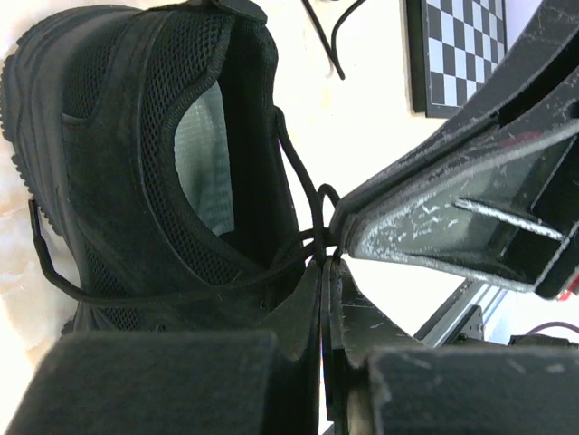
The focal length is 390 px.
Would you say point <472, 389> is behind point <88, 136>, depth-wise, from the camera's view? no
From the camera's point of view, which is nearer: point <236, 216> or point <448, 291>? point <236, 216>
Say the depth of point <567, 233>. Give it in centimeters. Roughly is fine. around 13 cm
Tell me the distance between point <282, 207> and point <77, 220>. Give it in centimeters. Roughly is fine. around 8 cm
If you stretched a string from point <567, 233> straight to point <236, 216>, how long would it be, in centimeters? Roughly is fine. around 15 cm
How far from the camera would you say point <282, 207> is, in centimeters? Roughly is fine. around 17 cm
